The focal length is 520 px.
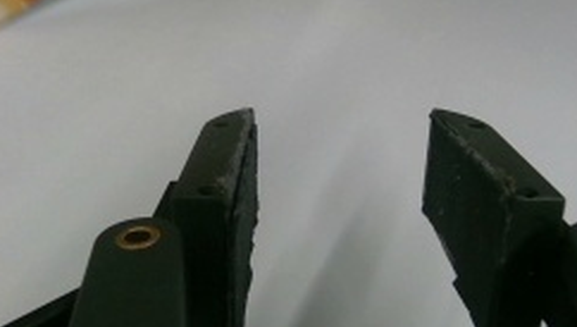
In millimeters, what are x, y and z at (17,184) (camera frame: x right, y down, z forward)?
(-83, 6, 160)

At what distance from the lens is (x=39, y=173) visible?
0.534 feet

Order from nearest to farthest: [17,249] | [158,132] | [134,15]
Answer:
1. [17,249]
2. [158,132]
3. [134,15]

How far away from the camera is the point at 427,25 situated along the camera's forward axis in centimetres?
20.7

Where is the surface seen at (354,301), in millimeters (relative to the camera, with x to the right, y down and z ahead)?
(18, 38, 147)

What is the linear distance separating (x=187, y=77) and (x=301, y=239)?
0.074 meters

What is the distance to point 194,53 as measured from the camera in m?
0.192

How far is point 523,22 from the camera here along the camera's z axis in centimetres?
21.1

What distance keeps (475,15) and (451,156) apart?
14.3 centimetres

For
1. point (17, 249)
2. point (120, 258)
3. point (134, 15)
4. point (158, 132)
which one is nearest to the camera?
point (120, 258)

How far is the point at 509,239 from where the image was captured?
2.89 inches

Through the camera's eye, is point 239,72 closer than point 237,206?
No

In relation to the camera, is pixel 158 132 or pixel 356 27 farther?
pixel 356 27

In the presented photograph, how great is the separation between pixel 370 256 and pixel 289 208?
1.11 inches

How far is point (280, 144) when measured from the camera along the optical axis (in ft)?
0.568

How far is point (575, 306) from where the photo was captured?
0.219 ft

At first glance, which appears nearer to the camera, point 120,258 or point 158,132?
point 120,258

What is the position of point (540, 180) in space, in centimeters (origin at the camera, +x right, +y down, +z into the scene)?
(3.7, 0.2, 7.6)

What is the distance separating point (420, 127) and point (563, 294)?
11.4cm

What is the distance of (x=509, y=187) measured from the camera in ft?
0.243

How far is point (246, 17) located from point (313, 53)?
32 millimetres

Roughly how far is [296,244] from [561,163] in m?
0.096

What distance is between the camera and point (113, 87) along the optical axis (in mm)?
182
